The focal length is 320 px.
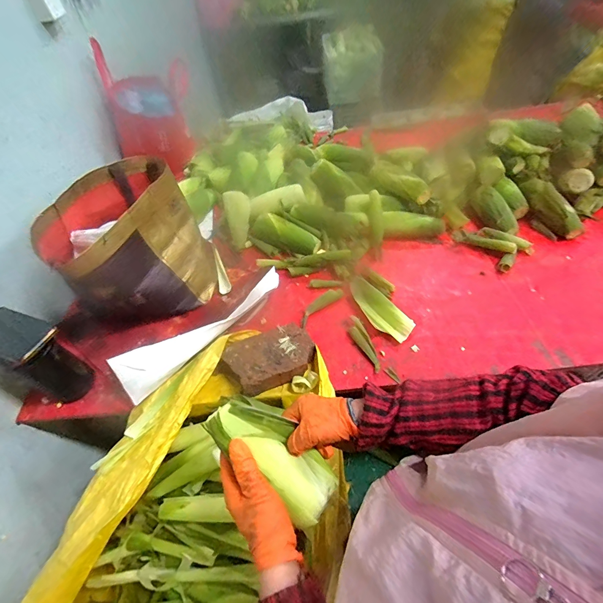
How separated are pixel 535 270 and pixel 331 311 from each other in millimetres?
524

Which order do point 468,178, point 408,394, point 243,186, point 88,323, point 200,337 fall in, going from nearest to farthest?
point 408,394 < point 200,337 < point 88,323 < point 468,178 < point 243,186

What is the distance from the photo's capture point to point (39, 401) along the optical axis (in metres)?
0.678

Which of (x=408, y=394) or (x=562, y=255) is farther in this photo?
(x=562, y=255)

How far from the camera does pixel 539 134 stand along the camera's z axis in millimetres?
943

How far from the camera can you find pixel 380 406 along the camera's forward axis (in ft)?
1.339

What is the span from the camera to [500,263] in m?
0.826

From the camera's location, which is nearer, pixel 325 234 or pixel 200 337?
pixel 200 337

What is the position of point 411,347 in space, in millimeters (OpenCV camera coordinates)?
(237, 99, 695)

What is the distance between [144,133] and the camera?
1.203 m

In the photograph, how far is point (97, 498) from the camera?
56.9 centimetres

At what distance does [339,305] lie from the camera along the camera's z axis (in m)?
0.787

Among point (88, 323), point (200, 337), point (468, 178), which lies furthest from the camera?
point (468, 178)

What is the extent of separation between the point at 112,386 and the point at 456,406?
26.52 inches

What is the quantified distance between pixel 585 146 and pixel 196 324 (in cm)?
112.3

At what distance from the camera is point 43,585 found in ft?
1.592

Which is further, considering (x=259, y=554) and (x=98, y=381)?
(x=98, y=381)

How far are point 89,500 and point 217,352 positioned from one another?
0.335 meters

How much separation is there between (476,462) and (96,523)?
0.596 meters

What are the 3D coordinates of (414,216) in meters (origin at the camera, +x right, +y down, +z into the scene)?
(0.310, -0.234, 0.888)

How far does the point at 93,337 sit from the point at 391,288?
74.8cm

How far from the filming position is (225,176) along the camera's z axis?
1.104 meters

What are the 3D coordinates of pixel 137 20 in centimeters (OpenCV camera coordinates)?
(-87.3, -149.3, 171.6)
